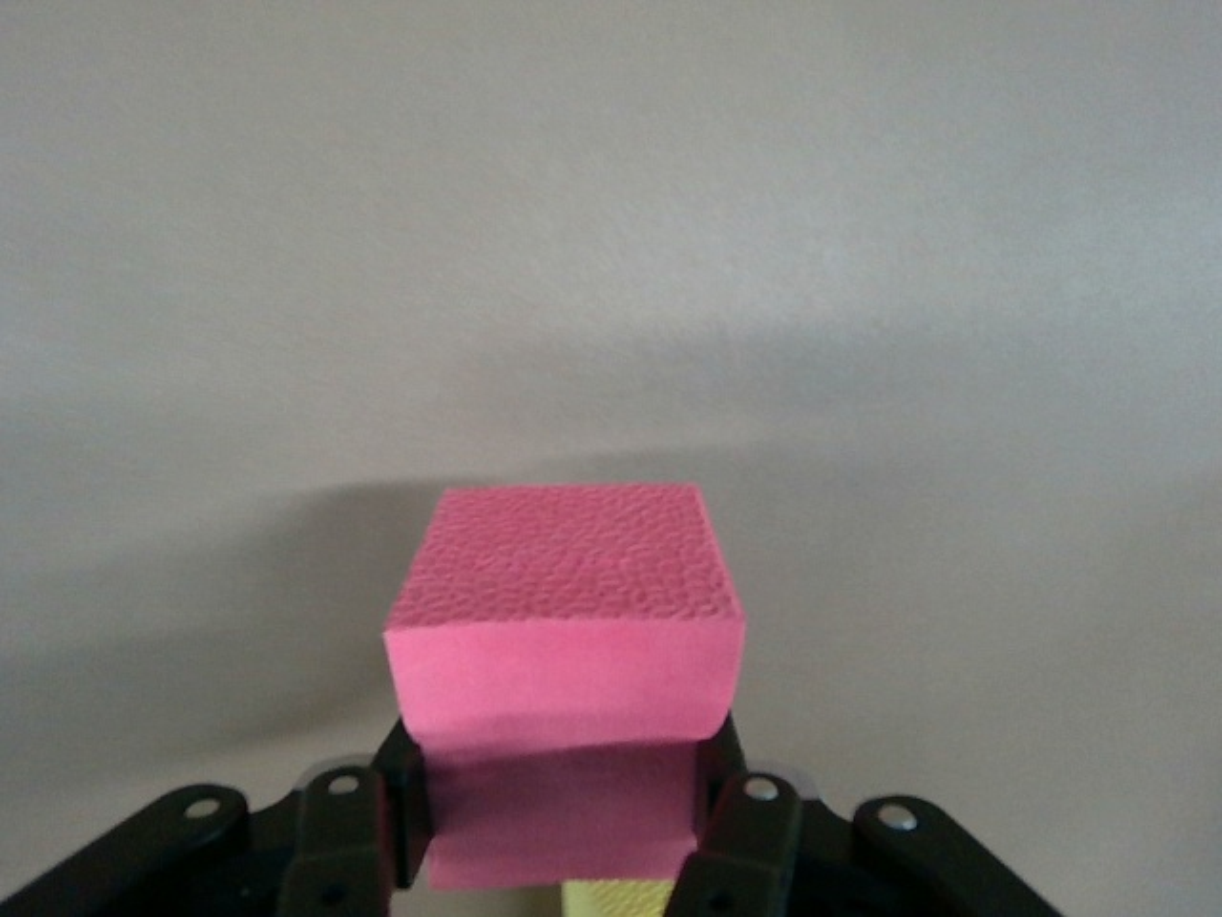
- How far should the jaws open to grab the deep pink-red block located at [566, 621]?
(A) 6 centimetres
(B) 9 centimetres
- A
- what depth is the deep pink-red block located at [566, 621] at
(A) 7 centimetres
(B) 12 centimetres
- B
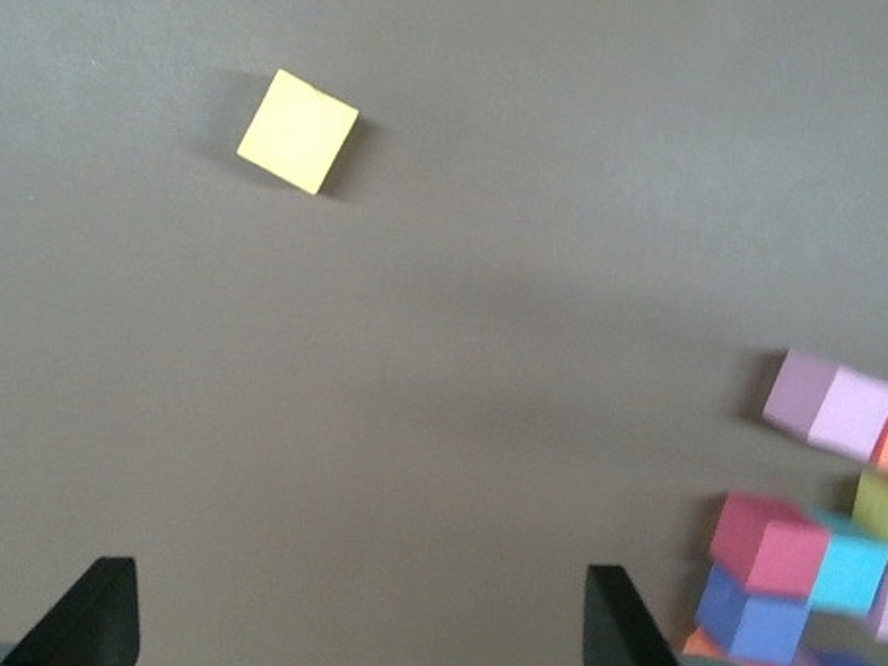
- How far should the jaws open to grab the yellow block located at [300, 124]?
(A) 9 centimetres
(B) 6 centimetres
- B
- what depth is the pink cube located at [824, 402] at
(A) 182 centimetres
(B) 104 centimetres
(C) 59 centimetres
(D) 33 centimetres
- C
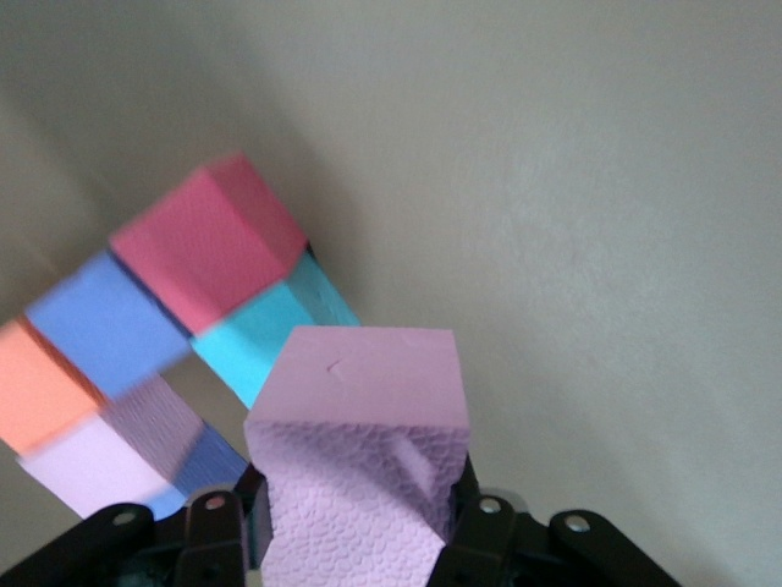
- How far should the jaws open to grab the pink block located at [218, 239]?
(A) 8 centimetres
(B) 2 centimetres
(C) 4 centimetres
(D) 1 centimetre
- A
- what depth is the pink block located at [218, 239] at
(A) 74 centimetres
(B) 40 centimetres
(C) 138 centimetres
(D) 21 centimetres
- D
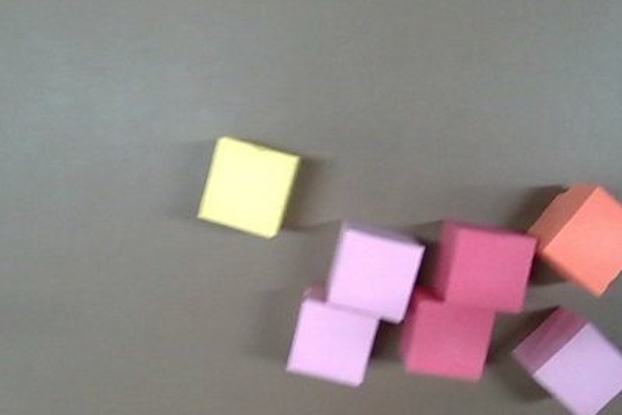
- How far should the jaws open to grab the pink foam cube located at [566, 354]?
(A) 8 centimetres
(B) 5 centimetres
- A
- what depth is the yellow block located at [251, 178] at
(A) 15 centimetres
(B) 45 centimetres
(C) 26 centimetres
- B
